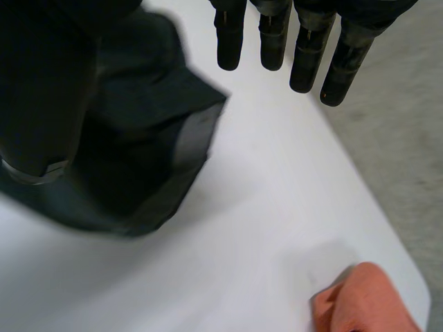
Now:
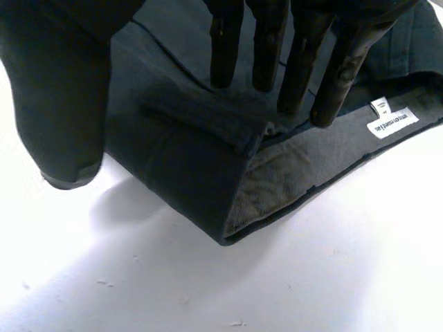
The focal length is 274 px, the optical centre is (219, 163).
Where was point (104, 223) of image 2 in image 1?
out of view
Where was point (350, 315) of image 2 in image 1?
out of view
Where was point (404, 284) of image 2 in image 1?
out of view
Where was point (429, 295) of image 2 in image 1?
out of view
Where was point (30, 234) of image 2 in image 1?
out of view
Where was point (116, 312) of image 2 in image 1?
out of view
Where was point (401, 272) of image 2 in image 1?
out of view
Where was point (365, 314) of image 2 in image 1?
out of view
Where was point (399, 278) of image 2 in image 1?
out of view
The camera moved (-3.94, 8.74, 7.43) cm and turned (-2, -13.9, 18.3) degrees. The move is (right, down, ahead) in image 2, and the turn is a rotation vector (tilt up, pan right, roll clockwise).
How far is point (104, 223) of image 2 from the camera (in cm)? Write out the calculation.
In image 1: out of view, so can't triangulate
Depth by eye ≈ 14.0 cm
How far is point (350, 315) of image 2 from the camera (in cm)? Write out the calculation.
In image 1: out of view, so can't triangulate
Depth by eye ≈ 14.2 cm
